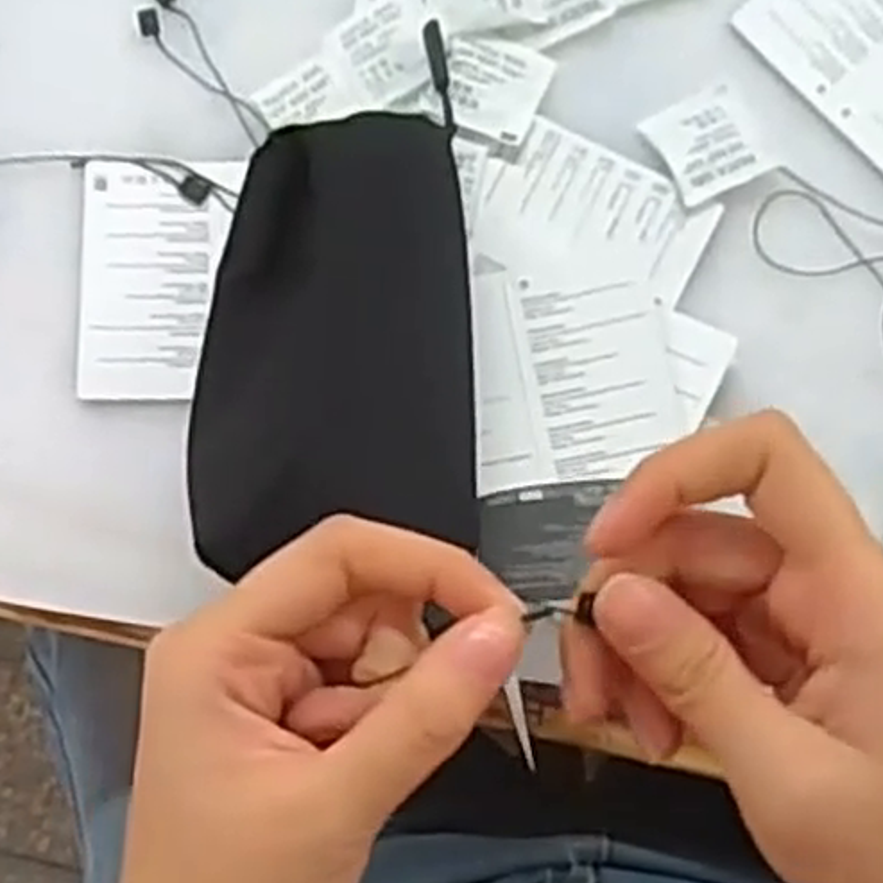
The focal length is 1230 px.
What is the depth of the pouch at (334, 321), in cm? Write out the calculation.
Opposite edges: (283, 126), (296, 539)
Physical size: about 13.2 cm
Size in the image = sqrt((296 - 283)^2 + (539 - 126)^2) = 413 px
Depth = focal length * physical size / size in the image = 1230 * 13.2 / 413 = 39.3 cm
